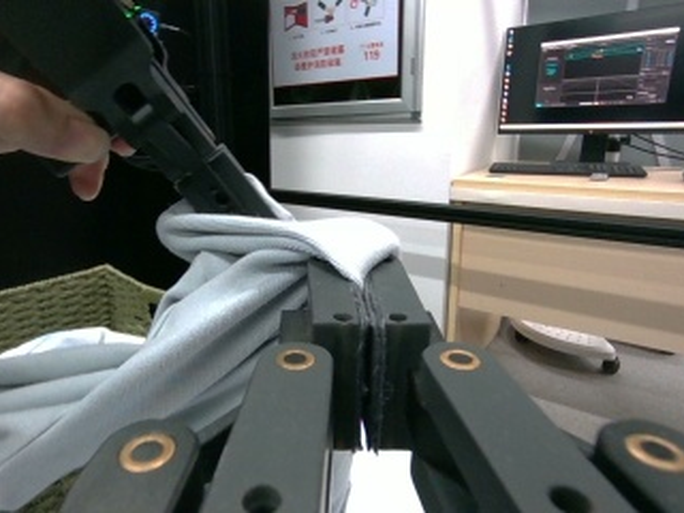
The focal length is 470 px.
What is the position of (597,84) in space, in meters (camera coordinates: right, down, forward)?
(0.779, -0.527, 1.468)

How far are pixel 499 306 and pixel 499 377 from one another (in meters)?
1.453

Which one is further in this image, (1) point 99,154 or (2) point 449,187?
(2) point 449,187

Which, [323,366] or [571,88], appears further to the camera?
[571,88]

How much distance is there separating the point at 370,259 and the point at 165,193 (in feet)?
5.127

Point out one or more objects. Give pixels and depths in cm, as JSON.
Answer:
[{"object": "monitor", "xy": [597, 69], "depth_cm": 146.0}]

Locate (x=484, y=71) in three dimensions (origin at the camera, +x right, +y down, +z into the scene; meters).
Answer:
(0.442, -0.579, 1.480)

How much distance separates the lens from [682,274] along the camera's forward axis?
1.159m

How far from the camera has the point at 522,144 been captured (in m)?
1.888

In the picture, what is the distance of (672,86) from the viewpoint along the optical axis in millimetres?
1376

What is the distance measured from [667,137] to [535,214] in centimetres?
82.1

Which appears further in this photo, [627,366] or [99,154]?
[627,366]

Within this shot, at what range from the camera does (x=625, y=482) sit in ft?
0.173

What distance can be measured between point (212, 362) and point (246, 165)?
155.1 centimetres

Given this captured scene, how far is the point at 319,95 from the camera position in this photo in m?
1.554

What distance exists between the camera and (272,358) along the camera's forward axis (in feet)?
0.230

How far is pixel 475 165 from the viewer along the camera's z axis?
4.998 ft

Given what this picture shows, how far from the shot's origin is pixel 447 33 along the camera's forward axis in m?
1.307
